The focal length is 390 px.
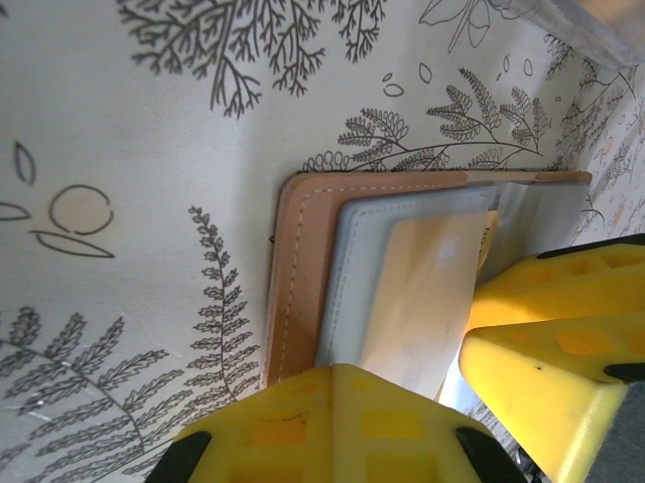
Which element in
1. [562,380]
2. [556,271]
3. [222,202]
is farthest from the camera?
[556,271]

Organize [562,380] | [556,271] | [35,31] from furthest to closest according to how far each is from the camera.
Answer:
[556,271] > [562,380] > [35,31]

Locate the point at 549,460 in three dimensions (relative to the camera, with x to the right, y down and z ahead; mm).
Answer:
(54, 53, 95)

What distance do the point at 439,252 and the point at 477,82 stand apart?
0.04m

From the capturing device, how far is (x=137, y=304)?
63 millimetres

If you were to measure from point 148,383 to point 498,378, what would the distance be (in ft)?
0.28

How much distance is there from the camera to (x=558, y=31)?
4.37 inches

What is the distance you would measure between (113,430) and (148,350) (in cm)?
1.6

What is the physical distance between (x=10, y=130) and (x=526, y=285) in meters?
0.13

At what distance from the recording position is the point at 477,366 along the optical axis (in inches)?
4.28

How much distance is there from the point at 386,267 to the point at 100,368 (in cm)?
6.1

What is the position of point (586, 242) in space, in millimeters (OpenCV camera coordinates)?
(153, 0, 229)

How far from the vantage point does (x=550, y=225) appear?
0.16 metres

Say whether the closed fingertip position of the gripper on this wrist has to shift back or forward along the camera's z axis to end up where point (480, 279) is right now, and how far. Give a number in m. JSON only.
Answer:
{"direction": "forward", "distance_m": 0.037}

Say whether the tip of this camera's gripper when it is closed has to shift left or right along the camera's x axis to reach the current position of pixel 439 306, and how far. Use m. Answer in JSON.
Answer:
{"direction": "right", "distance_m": 0.032}

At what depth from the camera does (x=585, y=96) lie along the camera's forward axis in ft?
0.48

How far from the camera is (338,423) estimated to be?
6.5 centimetres

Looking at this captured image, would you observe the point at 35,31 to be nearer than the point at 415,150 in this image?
Yes

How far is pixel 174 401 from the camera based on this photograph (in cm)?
7.6

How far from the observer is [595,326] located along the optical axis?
9.7 centimetres

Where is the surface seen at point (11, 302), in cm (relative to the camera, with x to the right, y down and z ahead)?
(-4.2, 0.8, 5.1)

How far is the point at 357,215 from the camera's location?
0.08m

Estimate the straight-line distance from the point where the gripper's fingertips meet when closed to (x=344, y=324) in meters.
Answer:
0.02

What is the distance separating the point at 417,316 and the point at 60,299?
0.09 m

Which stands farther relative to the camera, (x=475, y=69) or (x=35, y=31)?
(x=475, y=69)

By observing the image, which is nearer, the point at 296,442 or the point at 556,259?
the point at 296,442

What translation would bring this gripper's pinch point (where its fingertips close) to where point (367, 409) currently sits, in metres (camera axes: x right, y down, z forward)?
(0.006, -0.004, -0.023)
